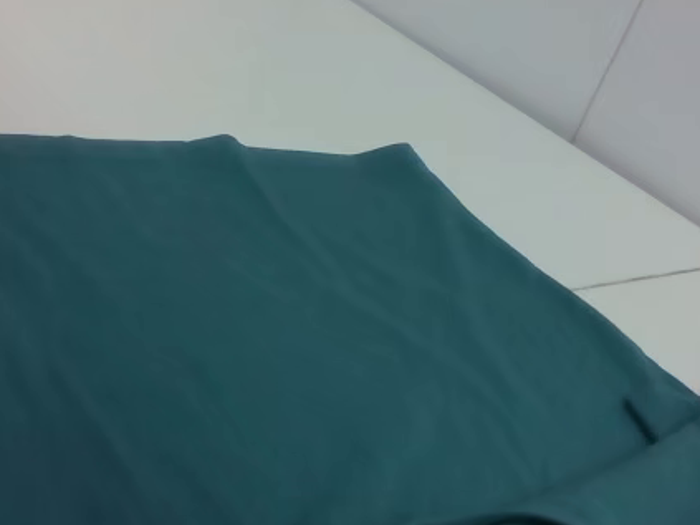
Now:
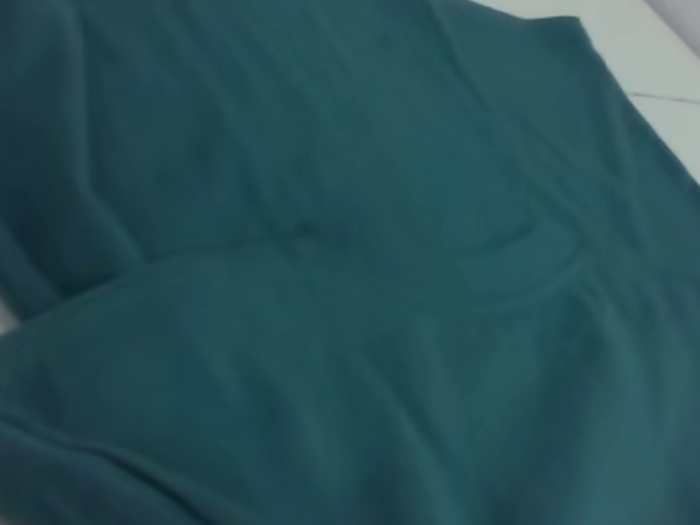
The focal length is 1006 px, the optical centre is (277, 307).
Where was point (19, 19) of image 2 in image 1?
out of view
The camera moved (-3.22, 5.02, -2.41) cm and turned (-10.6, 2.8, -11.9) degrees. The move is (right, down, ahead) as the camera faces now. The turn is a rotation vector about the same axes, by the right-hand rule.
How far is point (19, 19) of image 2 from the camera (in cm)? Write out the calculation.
Match in image 1: out of view, so can't triangulate
Depth ≈ 37.8 cm
